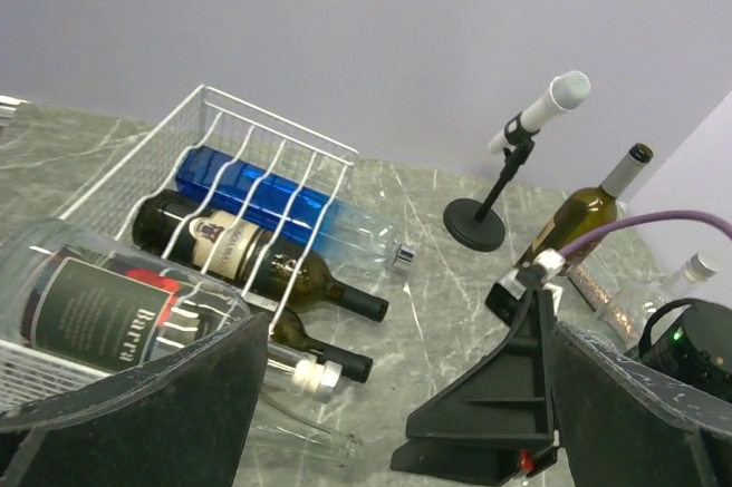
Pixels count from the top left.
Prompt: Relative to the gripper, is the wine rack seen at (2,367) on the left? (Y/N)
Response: Y

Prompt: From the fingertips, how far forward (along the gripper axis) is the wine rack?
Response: 7.6 cm

